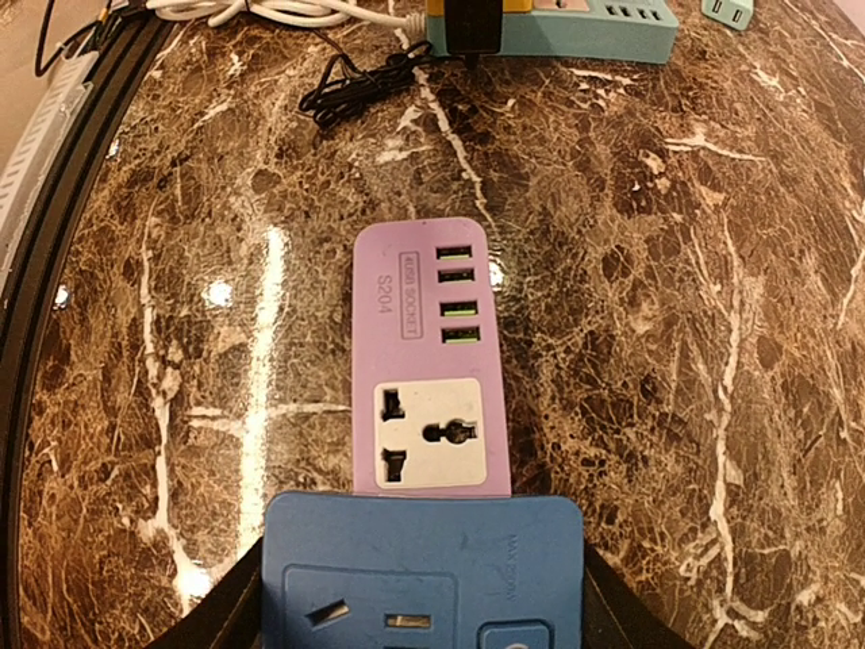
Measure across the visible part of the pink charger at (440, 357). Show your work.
Actual size ≈ 4.8 cm
Edge pixels: (353, 357), (499, 357)
Size in the image = 499 - 353 = 146 px
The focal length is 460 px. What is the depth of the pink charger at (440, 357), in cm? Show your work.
Depth = focal length * actual size / size in the image = 460 * 4.8 / 146 = 15.1 cm
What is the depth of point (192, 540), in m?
0.16
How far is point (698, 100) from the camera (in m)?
0.23
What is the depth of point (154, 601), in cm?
15.0
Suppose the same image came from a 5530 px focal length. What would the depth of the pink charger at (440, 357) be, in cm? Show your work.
Depth = focal length * actual size / size in the image = 5530 * 4.8 / 146 = 181.8 cm
